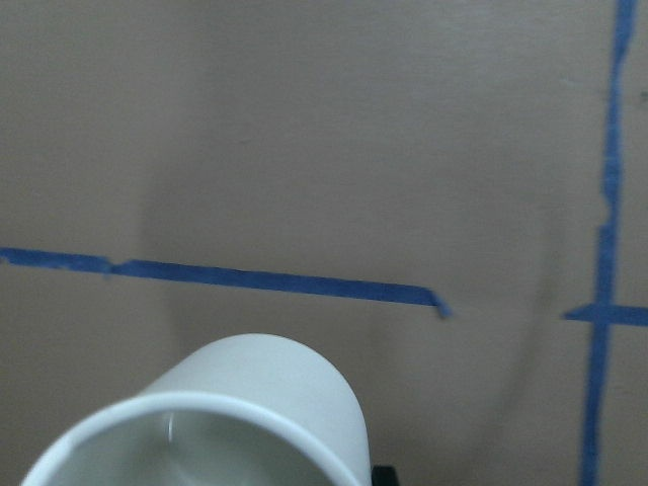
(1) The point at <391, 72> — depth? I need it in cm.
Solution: 24.8 centimetres.
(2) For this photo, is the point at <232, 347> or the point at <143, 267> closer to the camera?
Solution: The point at <232, 347>.
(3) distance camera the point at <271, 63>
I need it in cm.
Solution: 25.4 centimetres.
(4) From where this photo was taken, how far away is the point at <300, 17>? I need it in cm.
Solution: 25.1 centimetres.
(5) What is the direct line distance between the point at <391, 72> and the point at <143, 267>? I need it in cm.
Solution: 17.3 centimetres.
